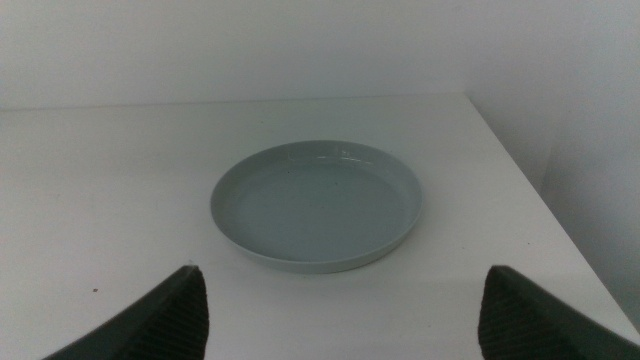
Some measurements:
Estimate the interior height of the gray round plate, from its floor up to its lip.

around 1.6cm

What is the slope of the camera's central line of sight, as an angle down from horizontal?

around 33 degrees

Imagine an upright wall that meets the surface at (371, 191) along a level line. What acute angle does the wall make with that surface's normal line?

around 1 degree

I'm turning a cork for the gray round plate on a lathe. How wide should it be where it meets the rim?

around 17.0cm

